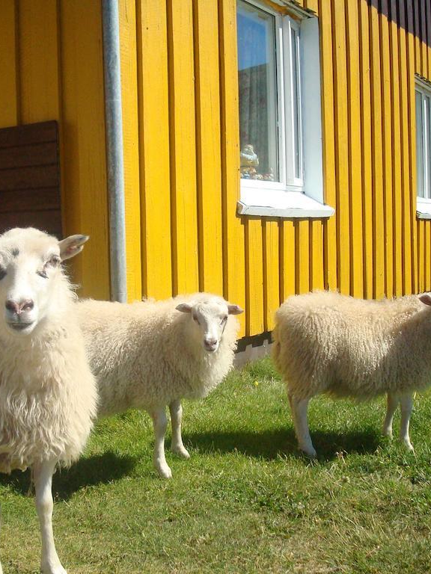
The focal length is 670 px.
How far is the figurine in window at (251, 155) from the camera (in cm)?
705.1
